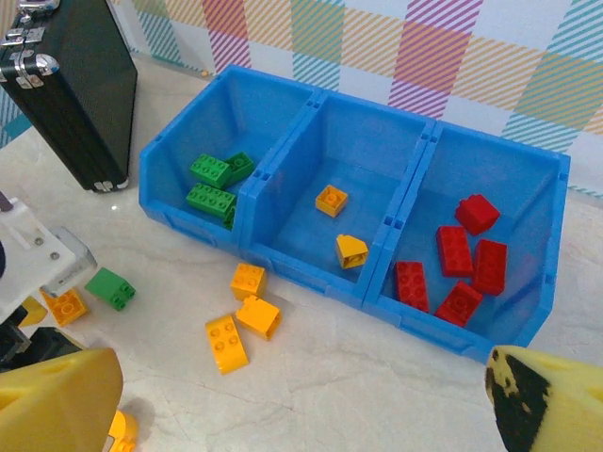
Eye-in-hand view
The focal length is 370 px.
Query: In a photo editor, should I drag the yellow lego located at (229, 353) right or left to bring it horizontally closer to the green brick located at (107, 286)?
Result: left
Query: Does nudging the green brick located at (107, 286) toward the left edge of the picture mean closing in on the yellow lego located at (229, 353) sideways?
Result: no
